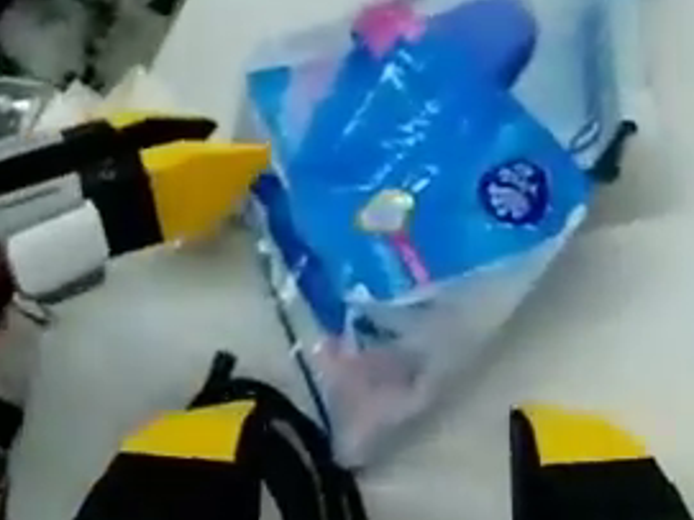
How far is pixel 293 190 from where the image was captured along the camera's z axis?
0.173 m

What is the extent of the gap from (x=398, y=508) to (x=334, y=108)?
0.431 feet

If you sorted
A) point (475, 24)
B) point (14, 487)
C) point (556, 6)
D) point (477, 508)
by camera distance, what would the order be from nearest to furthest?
point (477, 508) < point (556, 6) < point (475, 24) < point (14, 487)

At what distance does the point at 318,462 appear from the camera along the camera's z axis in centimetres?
15.2

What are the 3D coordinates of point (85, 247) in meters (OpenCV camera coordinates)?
(-0.076, -0.001, 0.146)

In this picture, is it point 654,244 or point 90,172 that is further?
point 90,172

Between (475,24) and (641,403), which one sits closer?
(641,403)

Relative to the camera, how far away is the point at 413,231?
5.36 inches

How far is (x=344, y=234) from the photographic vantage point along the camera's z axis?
144 millimetres

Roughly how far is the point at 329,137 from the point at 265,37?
0.767 ft

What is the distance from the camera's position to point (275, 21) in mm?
370

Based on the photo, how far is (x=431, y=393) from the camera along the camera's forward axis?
0.135m

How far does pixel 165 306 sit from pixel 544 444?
0.859ft

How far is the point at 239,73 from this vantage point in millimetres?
379

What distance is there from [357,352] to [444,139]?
0.203 feet

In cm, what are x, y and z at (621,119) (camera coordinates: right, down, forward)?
(5.9, -2.8, 10.3)

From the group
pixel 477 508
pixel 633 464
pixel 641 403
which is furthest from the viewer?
pixel 477 508

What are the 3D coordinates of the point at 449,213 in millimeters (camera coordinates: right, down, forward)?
(25, -11, 133)

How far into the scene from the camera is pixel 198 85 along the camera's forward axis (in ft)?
1.461

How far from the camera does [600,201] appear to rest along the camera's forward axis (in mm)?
133

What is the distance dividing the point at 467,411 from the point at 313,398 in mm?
61

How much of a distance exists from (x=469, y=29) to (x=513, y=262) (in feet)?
0.355

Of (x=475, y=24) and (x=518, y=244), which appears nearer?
(x=518, y=244)
